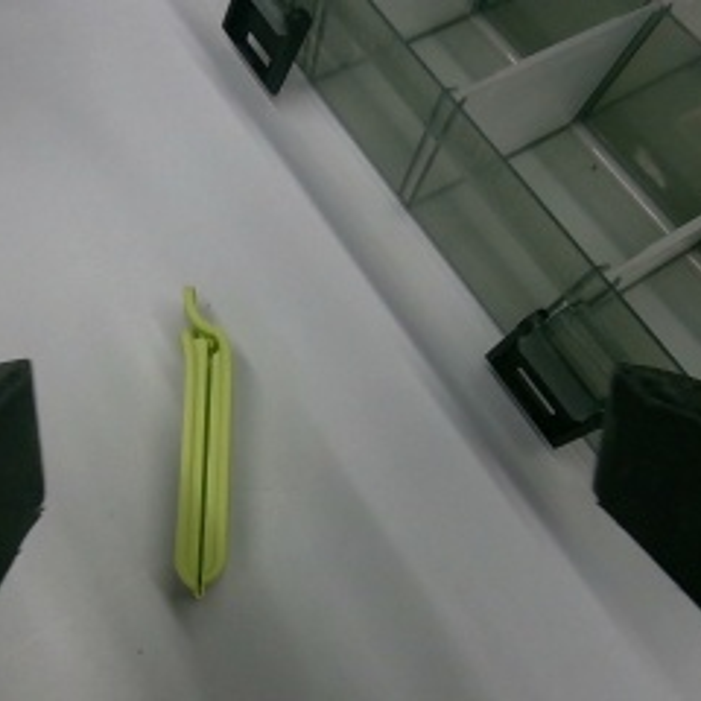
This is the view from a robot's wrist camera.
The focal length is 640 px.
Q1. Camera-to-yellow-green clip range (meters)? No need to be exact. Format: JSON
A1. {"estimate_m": 0.13}

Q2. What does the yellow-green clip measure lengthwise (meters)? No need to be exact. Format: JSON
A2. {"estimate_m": 0.06}

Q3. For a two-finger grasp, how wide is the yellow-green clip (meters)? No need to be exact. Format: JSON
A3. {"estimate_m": 0.01}

